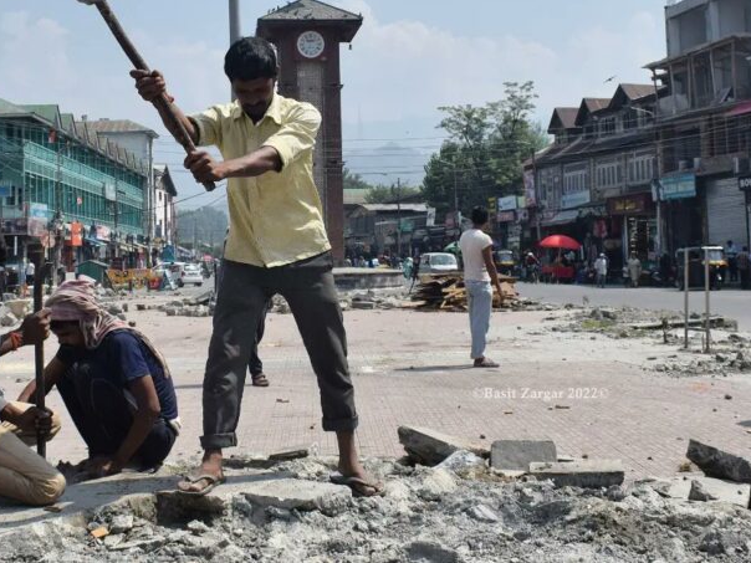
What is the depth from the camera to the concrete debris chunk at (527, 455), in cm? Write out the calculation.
Edges: (489, 455), (557, 455)
Physical size across the view ≈ 34.6 cm
Apparent size = 557 - 489 = 68 px
Focal length ≈ 980 px
Depth = focal length · physical size / apparent size = 980 · 34.6 / 68 = 498.6 cm
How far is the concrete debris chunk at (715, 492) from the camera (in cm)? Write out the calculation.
Edges: (689, 487), (750, 496)
Physical size across the view ≈ 26.8 cm
Apparent size = √((750 - 689)² + (496 - 487)²) = 62 px
Depth = focal length · physical size / apparent size = 980 · 26.8 / 62 = 423.6 cm
